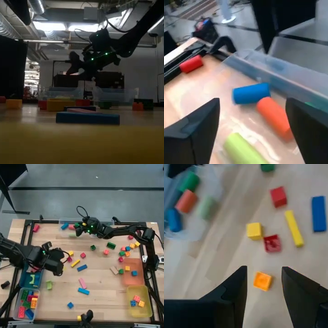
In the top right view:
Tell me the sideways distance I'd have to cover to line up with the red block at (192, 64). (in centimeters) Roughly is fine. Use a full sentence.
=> To line the gripper up with the red block at (192, 64), it needs to move 14 cm left.
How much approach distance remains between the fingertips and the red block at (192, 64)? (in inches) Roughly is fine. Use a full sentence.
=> Counting only the direction the gripper points, the red block at (192, 64) is ahead of the jaw tips by 12 in.
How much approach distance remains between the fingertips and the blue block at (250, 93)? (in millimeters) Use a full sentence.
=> In the gripper's forward direction, the gap from the tips to the blue block at (250, 93) measures 129 mm.
